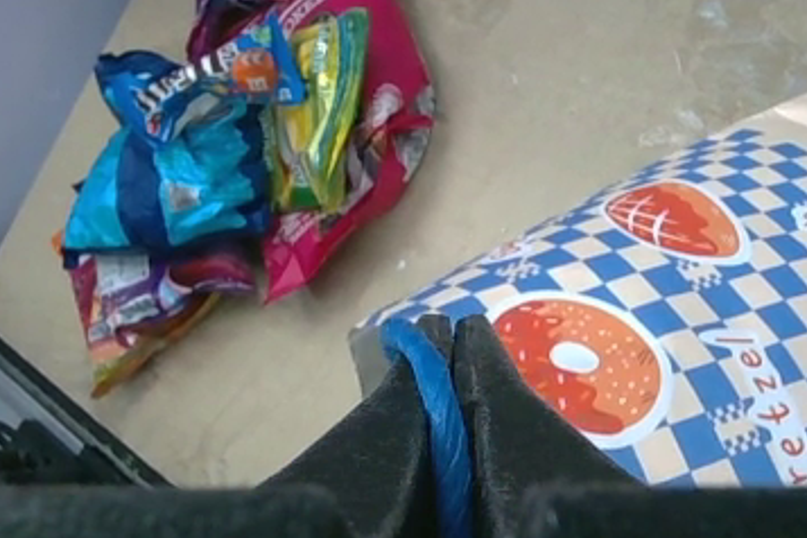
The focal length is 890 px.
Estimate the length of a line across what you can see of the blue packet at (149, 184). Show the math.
Real size ≈ 14.4 cm
Endpoints: (76, 199), (264, 163)
Size in the image = sqrt((264 - 76)^2 + (199 - 163)^2) = 191 px
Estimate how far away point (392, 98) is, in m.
0.594
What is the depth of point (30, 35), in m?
0.799
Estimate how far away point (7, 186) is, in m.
0.835
